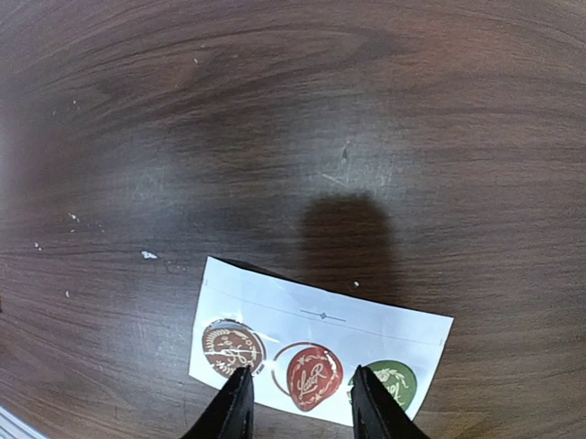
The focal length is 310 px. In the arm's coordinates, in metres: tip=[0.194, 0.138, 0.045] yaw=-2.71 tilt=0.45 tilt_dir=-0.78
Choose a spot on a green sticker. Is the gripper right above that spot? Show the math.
Green sticker: pixel (396, 375)
Where the gripper would land: (316, 341)
Error right in the picture ≈ 0.036 m
Error up in the picture ≈ -0.018 m
Picture right, in the arm's axes = (cos(yaw), sin(yaw)) = (cos(-2.71), sin(-2.71)) = (-0.908, -0.418)
Picture up, in the arm's axes = (-sin(yaw), cos(yaw)) = (0.418, -0.908)
Move = error right * picture right + error up * picture up = 0.036 * (-0.908, -0.418) + (-0.018) * (0.418, -0.908) = (-0.040, 0.001) m
Goal = tip + move = (0.194, 0.138) + (-0.040, 0.001) = (0.154, 0.139) m
Distance to move = sqrt((-0.040)^2 + 0.001^2) = 0.040 m
Lined up (within 0.02 m)? 0.040 >= 0.02, so no
